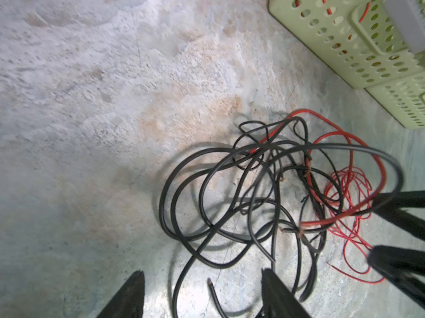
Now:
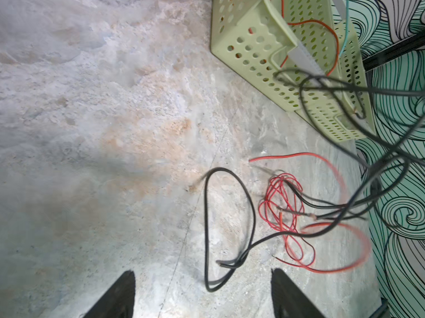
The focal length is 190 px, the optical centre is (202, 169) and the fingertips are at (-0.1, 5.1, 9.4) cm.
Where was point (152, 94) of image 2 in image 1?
[198, 65]
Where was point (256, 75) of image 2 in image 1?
[324, 40]
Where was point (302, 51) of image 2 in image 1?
out of view
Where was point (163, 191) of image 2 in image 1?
[208, 184]
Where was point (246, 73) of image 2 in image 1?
[311, 38]
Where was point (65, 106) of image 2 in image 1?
[100, 79]
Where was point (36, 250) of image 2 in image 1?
[70, 248]
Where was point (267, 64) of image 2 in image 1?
[343, 24]
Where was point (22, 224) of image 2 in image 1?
[55, 218]
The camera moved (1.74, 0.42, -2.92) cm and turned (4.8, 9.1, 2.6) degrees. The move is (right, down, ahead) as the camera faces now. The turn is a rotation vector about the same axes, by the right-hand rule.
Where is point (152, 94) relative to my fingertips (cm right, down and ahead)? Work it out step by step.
Match in image 1: (198, 65)
Lens distortion: small
Without the rotation = (198, 65) rotated by (-4.8, -9.1, -2.6) degrees = (164, 84)
Shift in x = 164 - 152 = 12 px
Pixels from centre = 164 - 202 = -38 px
Depth = (focal length · move right - pixels from centre · move ahead) / shift = (190 · 1.74 - (-38) · (-2.92)) / 12 = (330.6 - 110.96) / 12 = 219.64 / 12 = 18.3 cm
Right of the camera ≈ -4.8 cm
Down from the camera ≈ -6.8 cm
Offset = (right, down, depth) - fingertips = (-4.8, -6.8, 18.3) - (-0.1, 5.1, 9.4) = (-4.7, -11.9, 8.9) cm
If I closed now, would that point be between the fingertips? no
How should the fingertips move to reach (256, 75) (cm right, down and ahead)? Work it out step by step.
Match in image 1: (324, 40)
Lens distortion: small
Without the rotation = (324, 40) rotated by (-4.8, -9.1, -2.6) degrees = (276, 67)
Shift in x = 276 - 256 = 20 px
Pixels from centre = 276 - 202 = 74 px
Depth = (focal length · move right - pixels from centre · move ahead) / shift = (190 · 1.74 - 74 · (-2.92)) / 20 = (330.6 - (-216.08)) / 20 = 546.68 / 20 = 27.3 cm
Right of the camera ≈ 7.8 cm
Down from the camera ≈ -12.8 cm
Offset = (right, down, depth) - fingertips = (7.8, -12.8, 27.3) - (-0.1, 5.1, 9.4) = (7.9, -17.9, 17.9) cm
If I closed now, would that point be between the fingertips? no
